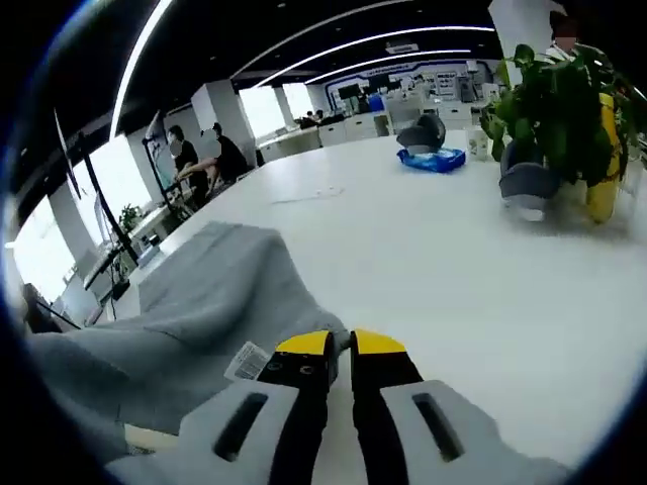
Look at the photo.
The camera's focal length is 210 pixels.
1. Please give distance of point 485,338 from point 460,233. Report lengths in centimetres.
15.5 cm.
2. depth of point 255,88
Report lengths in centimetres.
442.3 cm.
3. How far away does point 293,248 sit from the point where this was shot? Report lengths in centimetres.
34.7 cm.
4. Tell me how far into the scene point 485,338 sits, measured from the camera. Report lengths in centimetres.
13.7 cm.
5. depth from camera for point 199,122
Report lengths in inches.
131.5 in.
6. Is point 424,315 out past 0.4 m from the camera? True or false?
False.
